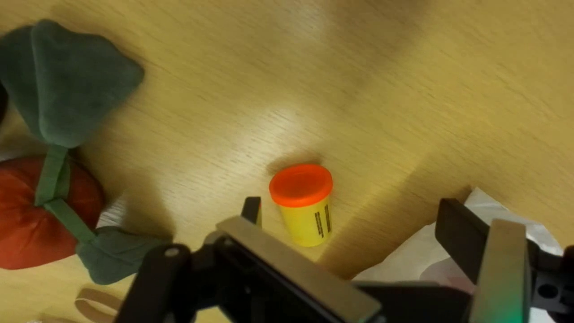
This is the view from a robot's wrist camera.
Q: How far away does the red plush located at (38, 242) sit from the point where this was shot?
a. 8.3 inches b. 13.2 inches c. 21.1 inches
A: a
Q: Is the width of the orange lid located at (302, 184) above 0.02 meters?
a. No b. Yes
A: b
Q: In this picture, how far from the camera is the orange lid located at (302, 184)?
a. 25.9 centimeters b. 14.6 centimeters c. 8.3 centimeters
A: a
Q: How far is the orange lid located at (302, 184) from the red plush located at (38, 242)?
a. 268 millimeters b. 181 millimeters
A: b
